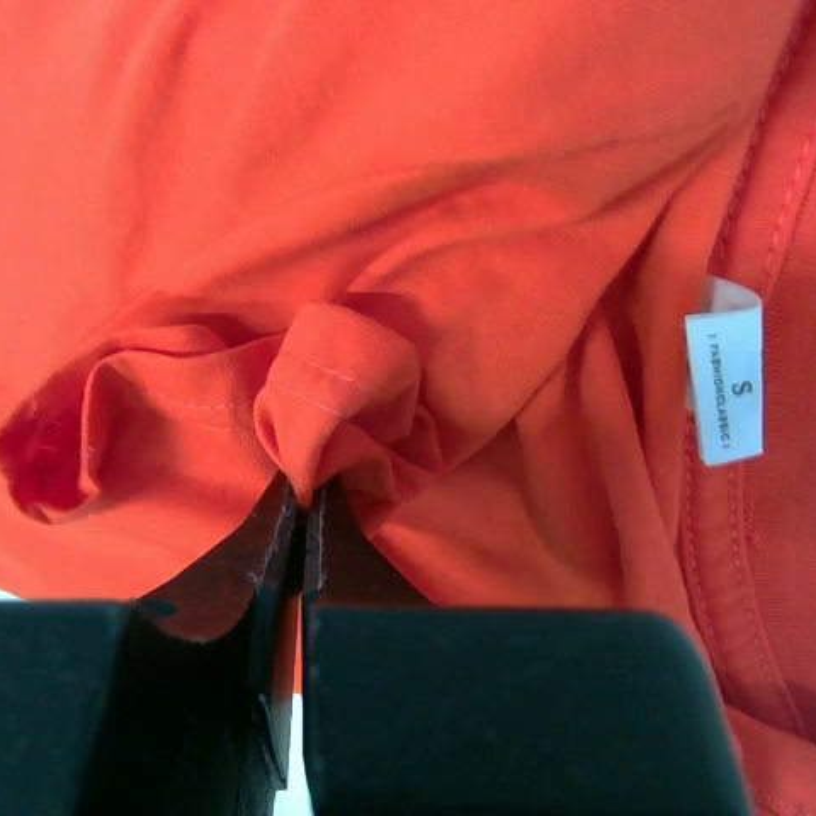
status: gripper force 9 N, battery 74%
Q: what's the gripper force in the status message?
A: 9 N
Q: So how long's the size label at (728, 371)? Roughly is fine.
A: 3 centimeters
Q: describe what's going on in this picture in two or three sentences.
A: a dark two-fingered gripper is pinching a bunched-up, stitched bit of a reddish-orange garment. the fabric fills most of the view, with folds running across it and a white tag on the right. a little bit of a white surface shows near the bottom.
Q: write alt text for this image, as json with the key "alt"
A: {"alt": "a dark gripper pinching the fabric of a reddish-orange garment with a white tag"}
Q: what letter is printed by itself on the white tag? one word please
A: s
